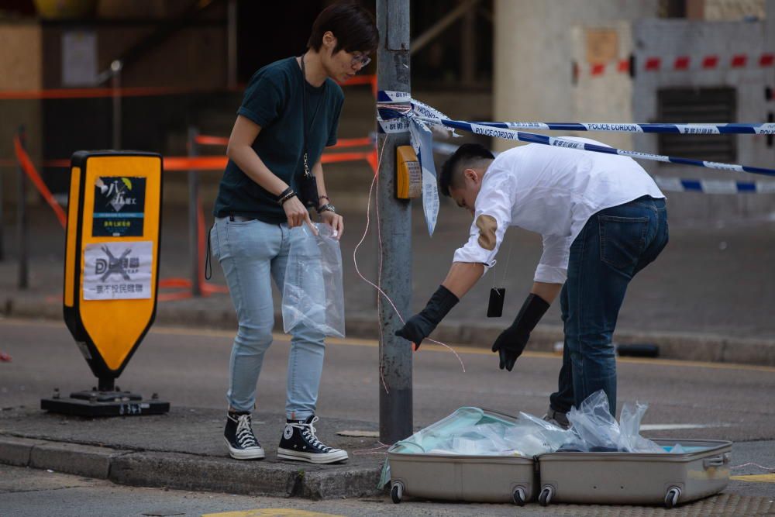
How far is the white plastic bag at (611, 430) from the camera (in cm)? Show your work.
Opposite edges: (569, 414), (663, 451)
Real span ~ 39.7 cm
Span in pixels = sqrt((663 - 569)**2 + (451 - 414)**2) = 101 px
Focal length ~ 2760 px
Depth = focal length * real span / span in pixels = 2760 * 39.7 / 101 = 1084.9 cm
